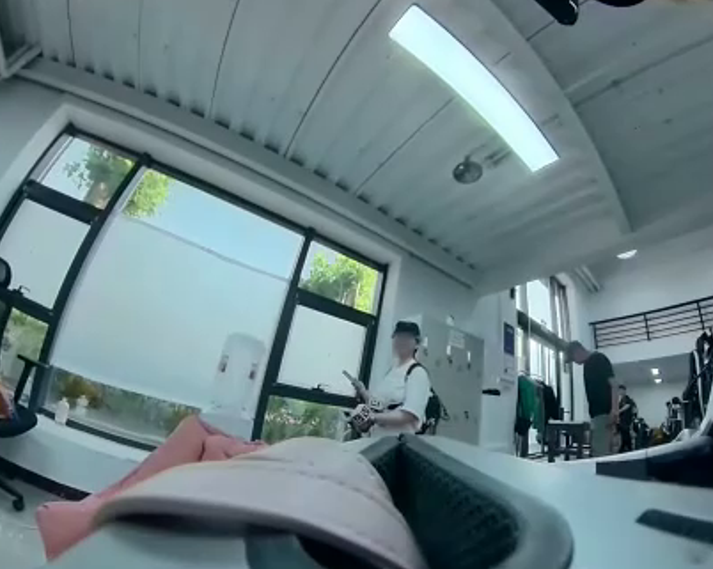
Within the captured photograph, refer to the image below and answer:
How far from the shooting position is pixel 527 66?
1.086 meters

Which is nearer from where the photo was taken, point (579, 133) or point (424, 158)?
point (579, 133)

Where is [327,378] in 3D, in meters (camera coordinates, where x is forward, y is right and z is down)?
(2.476, -0.292, 0.889)

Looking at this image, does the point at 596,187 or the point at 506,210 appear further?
the point at 506,210

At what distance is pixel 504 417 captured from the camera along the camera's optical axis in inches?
94.92

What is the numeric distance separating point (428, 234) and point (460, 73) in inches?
79.77

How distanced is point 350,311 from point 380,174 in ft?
4.525

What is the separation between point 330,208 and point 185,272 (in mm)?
1446

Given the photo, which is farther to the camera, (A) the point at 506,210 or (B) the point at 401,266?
(B) the point at 401,266

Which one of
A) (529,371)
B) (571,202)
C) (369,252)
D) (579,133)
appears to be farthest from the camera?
(529,371)

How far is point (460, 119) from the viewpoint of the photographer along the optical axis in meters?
1.732

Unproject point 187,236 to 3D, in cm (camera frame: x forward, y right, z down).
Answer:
(224.9, -151.3, -43.4)

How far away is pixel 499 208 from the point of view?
240.9cm

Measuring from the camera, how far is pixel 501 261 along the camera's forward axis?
10.431ft

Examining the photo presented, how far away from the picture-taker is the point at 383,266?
3.182 meters

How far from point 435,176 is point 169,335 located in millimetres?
2624

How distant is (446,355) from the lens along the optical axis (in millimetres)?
2264

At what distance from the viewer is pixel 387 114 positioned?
1.855 m

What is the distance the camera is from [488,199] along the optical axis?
2.351 meters

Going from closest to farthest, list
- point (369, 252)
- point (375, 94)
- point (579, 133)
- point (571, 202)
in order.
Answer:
1. point (579, 133)
2. point (375, 94)
3. point (571, 202)
4. point (369, 252)

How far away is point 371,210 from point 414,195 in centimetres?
47.5

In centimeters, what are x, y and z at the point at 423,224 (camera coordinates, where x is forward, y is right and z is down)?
(290.6, 72.9, -68.2)

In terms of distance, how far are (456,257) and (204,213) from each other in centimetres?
288.5
